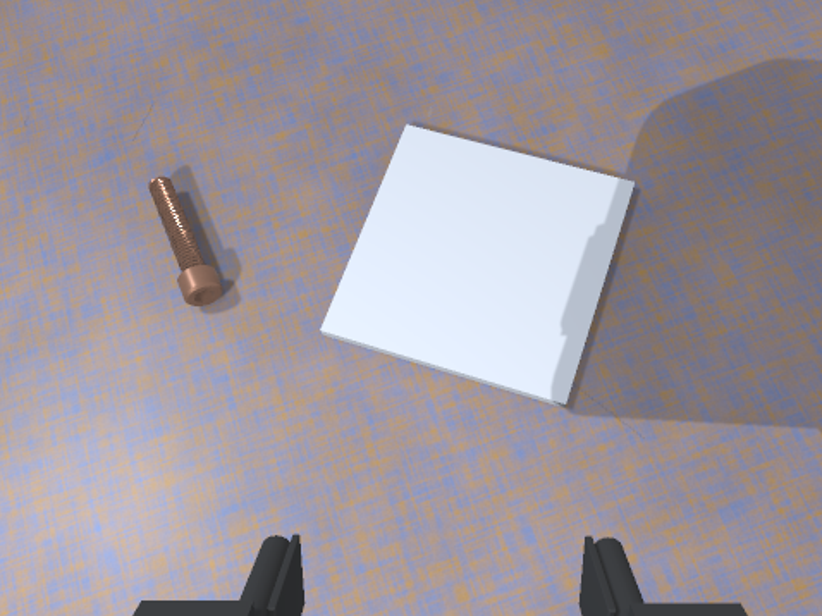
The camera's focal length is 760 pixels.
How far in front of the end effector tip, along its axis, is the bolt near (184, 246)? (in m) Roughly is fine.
0.14 meters
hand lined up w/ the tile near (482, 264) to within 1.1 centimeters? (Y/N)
N
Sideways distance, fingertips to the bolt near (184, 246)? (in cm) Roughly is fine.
left by 8 centimeters
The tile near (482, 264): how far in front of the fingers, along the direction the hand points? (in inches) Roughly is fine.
5 inches
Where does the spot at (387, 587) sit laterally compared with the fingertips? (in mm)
left by 16 millimeters
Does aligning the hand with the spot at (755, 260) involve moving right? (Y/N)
Y
